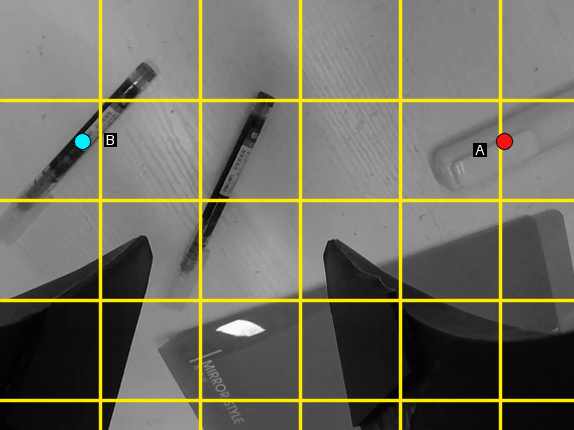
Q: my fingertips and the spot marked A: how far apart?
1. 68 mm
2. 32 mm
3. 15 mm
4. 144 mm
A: 4
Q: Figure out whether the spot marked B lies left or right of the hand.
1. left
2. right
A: 1
